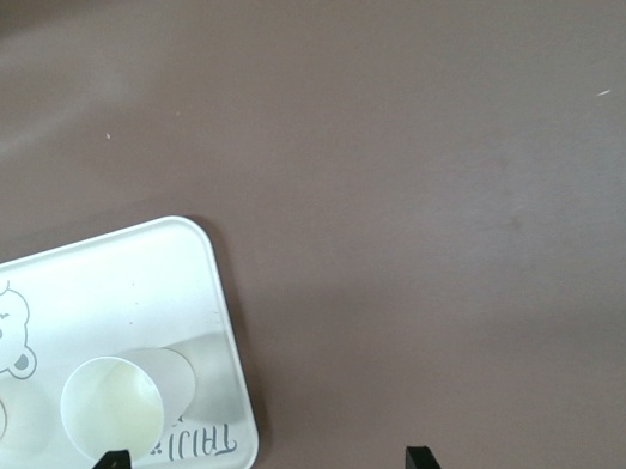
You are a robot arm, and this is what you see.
Input: Splitting the photo down the middle, which half would be wrong to throw away if the part of the tray at 138,286 is needed, left or right?
Output: Left
Input: For a narrow frame that holds only half the photo, left or right, which half should go in so the cup is included?
Output: Left
